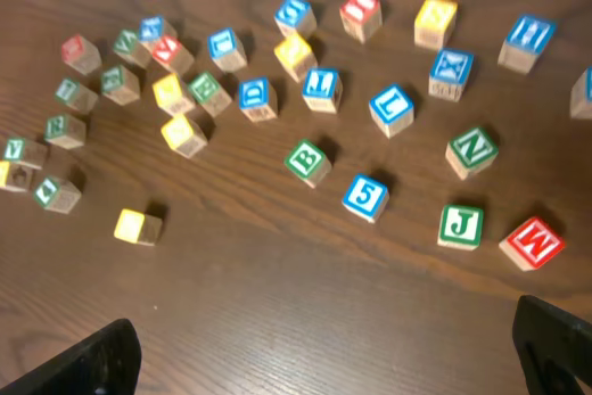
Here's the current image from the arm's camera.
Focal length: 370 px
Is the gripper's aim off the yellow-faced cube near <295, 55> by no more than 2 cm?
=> no
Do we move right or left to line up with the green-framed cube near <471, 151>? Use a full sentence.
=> With respect to the fingers, the green-framed cube near <471, 151> is located on the right.
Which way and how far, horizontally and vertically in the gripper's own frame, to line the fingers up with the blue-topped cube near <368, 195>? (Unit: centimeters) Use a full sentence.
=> To center the blue-topped cube near <368, 195> on the tool axis, the gripper moves 4.6 cm to the right and 5.5 cm down.
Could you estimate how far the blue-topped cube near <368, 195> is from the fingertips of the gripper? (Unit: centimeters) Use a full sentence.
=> The straight-line distance between the gripper tips and the blue-topped cube near <368, 195> is 23.4 cm.
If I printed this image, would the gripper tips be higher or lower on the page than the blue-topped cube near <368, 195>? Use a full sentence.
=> The gripper tips are lower in the image.
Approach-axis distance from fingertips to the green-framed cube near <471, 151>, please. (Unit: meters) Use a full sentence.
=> The remaining forward travel before the fingers are even with the green-framed cube near <471, 151> is 0.224 m.
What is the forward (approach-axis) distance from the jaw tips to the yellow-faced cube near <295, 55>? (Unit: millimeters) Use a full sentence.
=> The yellow-faced cube near <295, 55> lies ahead of the gripper tips, along the gripper axis, by 328 mm.
